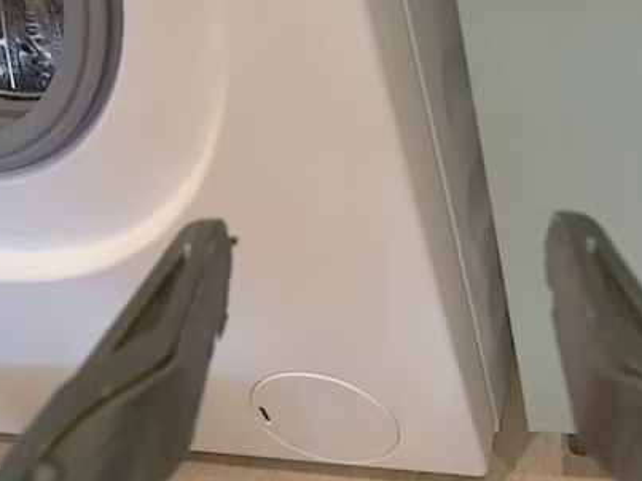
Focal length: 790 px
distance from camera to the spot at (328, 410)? It's 57.5 cm away.
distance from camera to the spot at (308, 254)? It's 46.5 cm away.
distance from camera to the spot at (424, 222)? It's 42.5 cm away.
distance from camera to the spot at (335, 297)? It's 48.6 cm away.
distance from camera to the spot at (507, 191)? It's 39.8 cm away.
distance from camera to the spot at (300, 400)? It's 57.9 cm away.
